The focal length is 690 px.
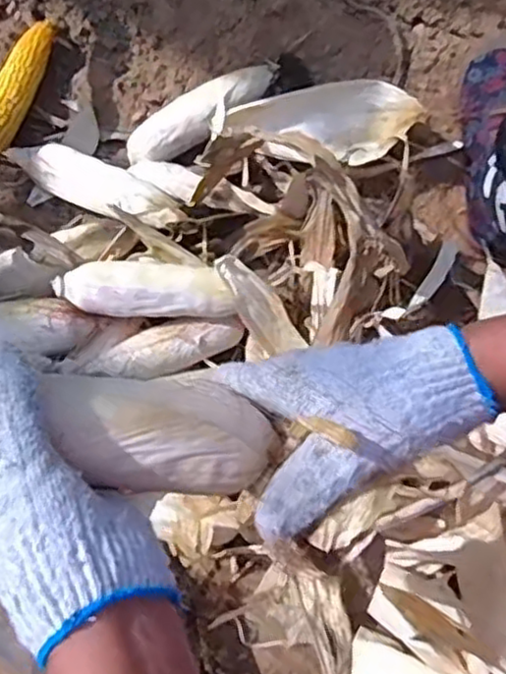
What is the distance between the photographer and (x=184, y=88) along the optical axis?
0.840 m

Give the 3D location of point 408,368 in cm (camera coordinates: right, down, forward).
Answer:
(7.0, 1.4, 33.9)

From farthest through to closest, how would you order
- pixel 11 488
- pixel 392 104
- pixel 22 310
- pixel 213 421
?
pixel 392 104, pixel 22 310, pixel 213 421, pixel 11 488

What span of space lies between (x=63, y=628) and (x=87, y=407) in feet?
0.304

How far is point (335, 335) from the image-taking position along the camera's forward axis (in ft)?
2.119

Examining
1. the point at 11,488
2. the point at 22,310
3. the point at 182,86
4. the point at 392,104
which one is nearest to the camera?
the point at 11,488

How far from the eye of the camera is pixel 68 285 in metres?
0.676

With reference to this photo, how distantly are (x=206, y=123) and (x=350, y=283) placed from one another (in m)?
0.290

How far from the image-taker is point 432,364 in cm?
33.7

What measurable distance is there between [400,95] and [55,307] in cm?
43.0

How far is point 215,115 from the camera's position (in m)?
0.780

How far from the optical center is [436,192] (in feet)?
2.712

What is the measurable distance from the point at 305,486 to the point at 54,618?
0.427 ft

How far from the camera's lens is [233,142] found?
0.703 m

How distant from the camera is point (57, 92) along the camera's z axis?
0.836 m

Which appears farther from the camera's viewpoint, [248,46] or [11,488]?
[248,46]

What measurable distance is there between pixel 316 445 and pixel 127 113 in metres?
0.622

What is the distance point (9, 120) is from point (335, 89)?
385mm

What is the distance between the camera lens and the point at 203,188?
2.489 feet

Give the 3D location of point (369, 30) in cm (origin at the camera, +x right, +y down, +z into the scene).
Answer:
(13.3, -36.3, 81.5)

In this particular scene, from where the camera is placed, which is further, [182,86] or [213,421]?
[182,86]

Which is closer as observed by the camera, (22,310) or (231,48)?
(22,310)

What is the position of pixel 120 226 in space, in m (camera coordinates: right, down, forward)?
(-0.151, -0.125, 0.747)
